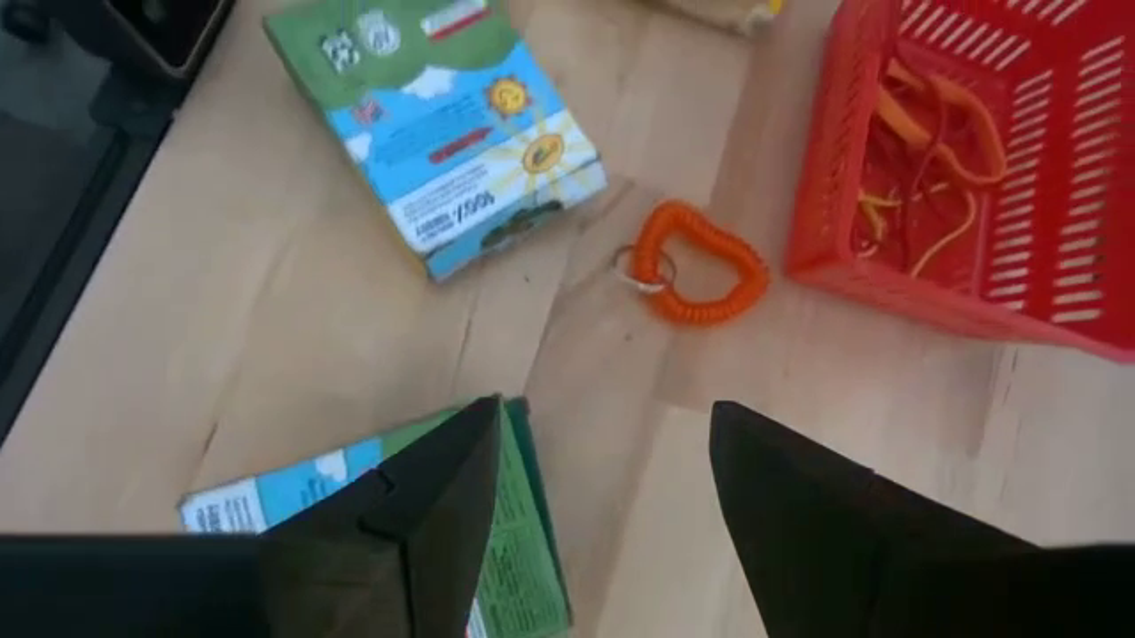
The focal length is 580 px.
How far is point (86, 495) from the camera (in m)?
0.182
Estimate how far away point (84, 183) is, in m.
0.196
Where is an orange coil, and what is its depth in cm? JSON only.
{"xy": [676, 218], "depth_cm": 22.0}
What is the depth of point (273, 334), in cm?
19.8
